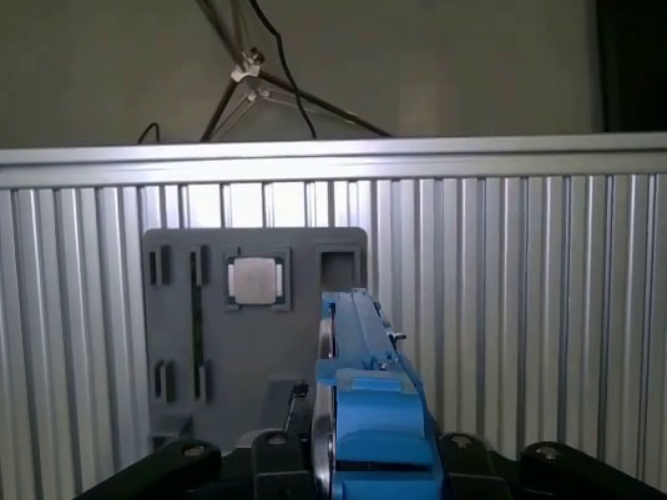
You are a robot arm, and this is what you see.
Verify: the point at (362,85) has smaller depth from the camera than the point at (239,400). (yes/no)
no
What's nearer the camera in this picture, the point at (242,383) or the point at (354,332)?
The point at (354,332) is closer to the camera.
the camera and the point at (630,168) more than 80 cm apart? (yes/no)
no
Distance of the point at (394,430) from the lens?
Somewhere near 11.1 cm.
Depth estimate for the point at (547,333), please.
I'd say 47.2 cm.
